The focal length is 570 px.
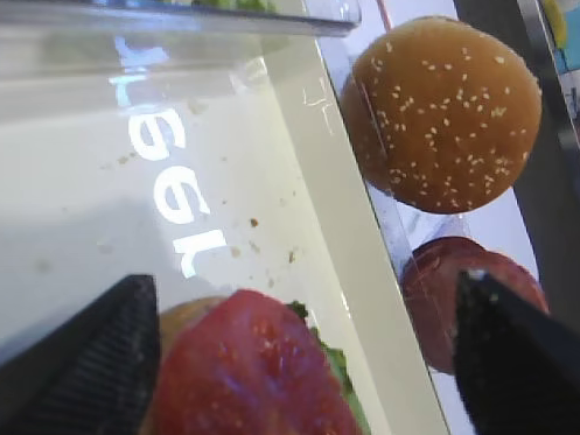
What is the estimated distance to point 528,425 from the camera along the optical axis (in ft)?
0.293

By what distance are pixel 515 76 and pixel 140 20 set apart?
17.7 cm

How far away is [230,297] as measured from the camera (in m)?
0.156

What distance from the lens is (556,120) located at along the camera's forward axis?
4.148ft

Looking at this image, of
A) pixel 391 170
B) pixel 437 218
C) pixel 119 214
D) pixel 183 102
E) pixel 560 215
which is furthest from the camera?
pixel 560 215

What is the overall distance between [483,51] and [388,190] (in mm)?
78

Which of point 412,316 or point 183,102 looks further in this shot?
point 412,316

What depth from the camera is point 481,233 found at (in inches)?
19.98

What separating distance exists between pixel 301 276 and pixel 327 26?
0.336 ft

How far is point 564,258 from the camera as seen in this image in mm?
1372

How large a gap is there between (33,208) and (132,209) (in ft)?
0.101

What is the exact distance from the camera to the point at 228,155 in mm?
213

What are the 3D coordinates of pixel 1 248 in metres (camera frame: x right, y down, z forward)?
(-0.066, 0.007, 0.135)

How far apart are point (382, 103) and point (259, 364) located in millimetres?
146

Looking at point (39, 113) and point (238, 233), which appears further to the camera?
point (238, 233)

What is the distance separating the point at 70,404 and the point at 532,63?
4.411 ft

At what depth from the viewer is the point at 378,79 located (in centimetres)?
25.5

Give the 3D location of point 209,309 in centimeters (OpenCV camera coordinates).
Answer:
(-2.1, 2.4, 15.0)

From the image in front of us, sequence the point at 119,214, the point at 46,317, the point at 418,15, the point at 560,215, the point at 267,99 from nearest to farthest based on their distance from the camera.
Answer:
the point at 46,317 → the point at 119,214 → the point at 267,99 → the point at 418,15 → the point at 560,215

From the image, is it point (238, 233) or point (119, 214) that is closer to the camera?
point (119, 214)

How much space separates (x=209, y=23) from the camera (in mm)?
139

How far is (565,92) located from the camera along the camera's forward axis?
1263mm

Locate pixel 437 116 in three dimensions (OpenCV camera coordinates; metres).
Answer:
(0.064, -0.044, 0.246)
